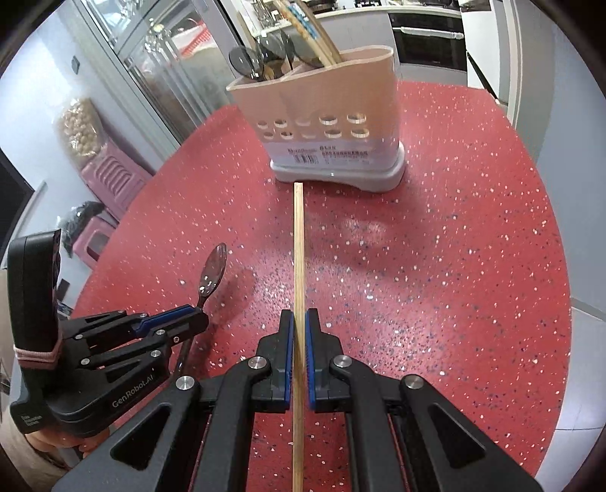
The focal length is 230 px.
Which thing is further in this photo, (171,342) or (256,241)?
(256,241)

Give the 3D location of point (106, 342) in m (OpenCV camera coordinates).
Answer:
(-0.145, 0.064, 0.126)

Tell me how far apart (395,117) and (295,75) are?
0.087m

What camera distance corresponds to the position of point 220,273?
184 millimetres

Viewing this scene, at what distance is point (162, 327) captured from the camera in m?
0.141

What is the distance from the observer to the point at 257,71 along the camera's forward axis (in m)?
0.185

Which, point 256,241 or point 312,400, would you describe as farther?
point 256,241

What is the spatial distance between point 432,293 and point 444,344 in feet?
0.126

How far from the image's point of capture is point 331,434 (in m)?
0.121

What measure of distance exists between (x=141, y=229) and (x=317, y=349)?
401 millimetres

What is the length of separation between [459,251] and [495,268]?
3.6cm

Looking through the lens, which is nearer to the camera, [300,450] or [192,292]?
[300,450]

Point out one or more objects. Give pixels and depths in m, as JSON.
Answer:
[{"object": "utensil holder", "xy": [322, 125], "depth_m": 0.171}, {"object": "single wooden chopstick", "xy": [299, 246], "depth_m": 0.133}, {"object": "red speckled tabletop", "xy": [435, 265], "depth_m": 0.156}]

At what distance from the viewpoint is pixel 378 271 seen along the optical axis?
0.562 ft

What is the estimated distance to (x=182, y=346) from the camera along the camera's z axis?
0.591ft

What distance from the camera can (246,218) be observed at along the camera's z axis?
0.832ft

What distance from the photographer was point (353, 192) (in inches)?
8.71

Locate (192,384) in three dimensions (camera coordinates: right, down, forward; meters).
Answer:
(-0.034, 0.041, 0.062)
